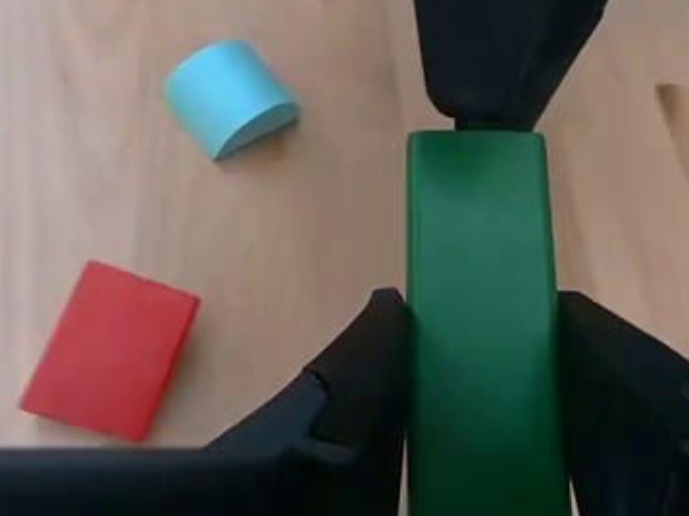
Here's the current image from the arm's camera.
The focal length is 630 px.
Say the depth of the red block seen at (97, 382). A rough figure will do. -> 15 cm
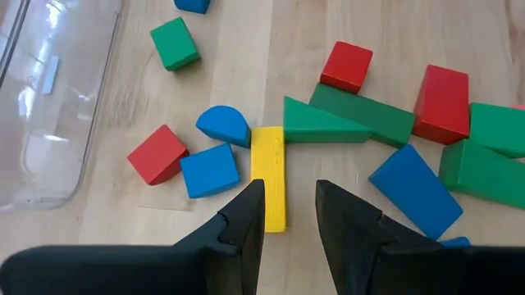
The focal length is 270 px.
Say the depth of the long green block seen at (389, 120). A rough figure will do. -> 19 cm
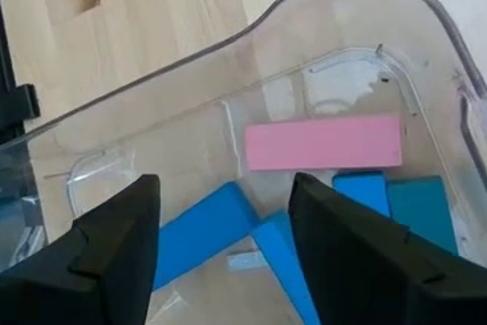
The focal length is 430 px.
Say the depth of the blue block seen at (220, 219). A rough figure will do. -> 24 cm
